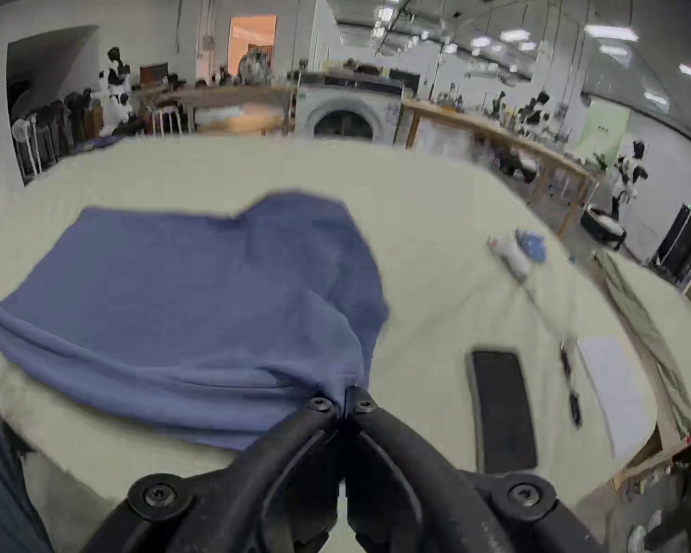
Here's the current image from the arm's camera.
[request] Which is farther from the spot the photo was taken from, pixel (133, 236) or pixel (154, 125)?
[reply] Pixel (154, 125), it's more distant.
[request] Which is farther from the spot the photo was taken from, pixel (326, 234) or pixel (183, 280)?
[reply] Pixel (326, 234), it's more distant.
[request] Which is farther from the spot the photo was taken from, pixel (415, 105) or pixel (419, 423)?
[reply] Pixel (415, 105), it's more distant.
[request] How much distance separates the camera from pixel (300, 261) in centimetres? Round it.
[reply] It's roughly 36 cm from the lens.
